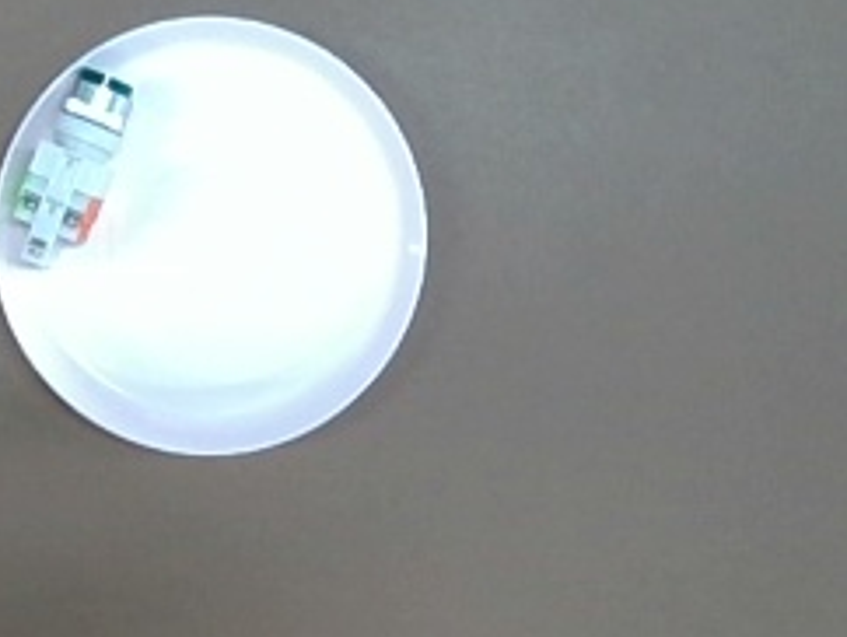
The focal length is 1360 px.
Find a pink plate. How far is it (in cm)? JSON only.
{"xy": [274, 327], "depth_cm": 59.5}
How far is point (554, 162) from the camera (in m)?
0.589
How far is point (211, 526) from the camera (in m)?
0.613
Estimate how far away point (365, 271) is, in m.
0.591
